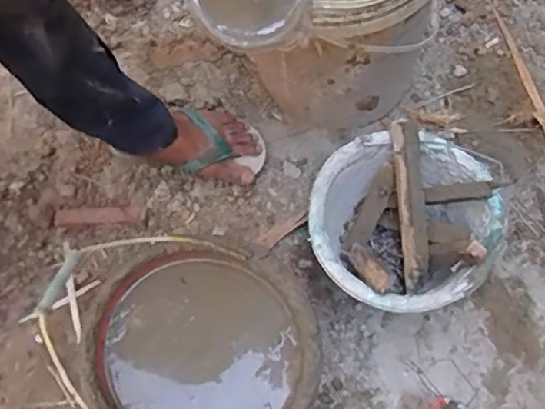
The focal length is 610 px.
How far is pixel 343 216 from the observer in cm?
94.3

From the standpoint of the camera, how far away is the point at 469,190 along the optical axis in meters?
0.817

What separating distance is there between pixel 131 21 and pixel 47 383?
2.124 feet

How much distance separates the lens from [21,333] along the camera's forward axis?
1.003 metres

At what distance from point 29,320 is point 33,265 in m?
0.088

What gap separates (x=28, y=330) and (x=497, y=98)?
0.866 meters

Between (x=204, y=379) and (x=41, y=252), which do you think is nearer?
(x=204, y=379)

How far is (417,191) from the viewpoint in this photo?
2.682ft

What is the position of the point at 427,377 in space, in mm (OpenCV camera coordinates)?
(225, 244, 884)

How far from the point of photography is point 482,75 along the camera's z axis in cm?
105.7

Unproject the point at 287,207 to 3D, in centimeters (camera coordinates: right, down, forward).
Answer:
(2.9, 0.0, 101.6)

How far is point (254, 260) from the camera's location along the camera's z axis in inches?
31.20

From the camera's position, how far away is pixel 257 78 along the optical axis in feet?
3.557

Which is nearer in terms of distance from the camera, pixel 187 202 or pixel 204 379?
pixel 204 379

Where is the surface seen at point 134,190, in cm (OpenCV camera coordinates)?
(-23.4, -2.9, 106.5)

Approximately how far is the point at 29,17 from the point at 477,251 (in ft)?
1.957

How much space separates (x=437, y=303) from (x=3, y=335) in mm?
670

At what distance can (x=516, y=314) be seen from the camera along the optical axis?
91.8 cm

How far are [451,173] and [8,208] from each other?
2.401ft

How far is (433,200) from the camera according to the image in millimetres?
843
